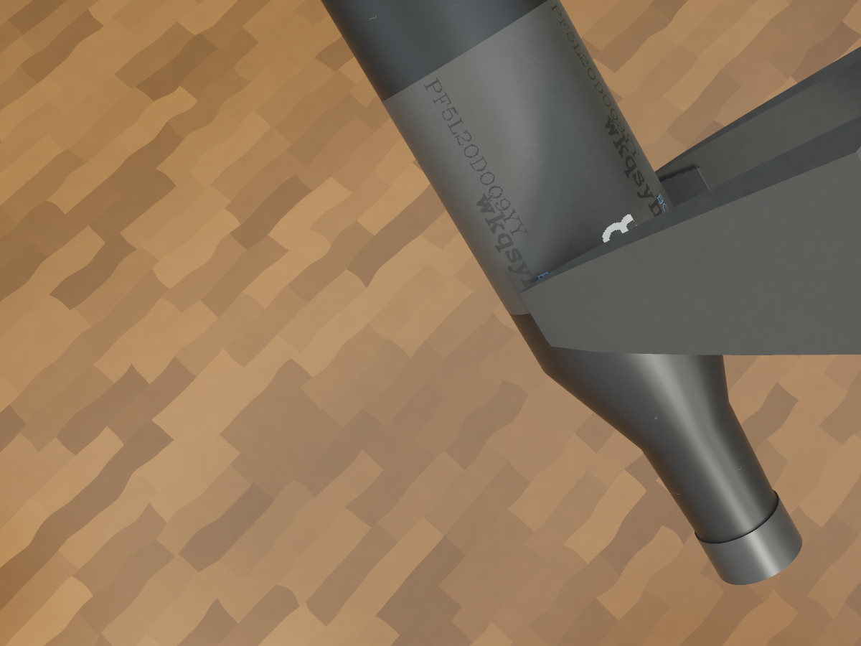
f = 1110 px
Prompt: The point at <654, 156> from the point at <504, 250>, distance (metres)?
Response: About 1.35 meters.

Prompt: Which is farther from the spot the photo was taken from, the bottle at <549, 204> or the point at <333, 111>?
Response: the point at <333, 111>

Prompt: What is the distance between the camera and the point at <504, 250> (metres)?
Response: 0.32 meters or so.

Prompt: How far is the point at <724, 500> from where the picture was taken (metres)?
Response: It's roughly 0.35 meters from the lens.

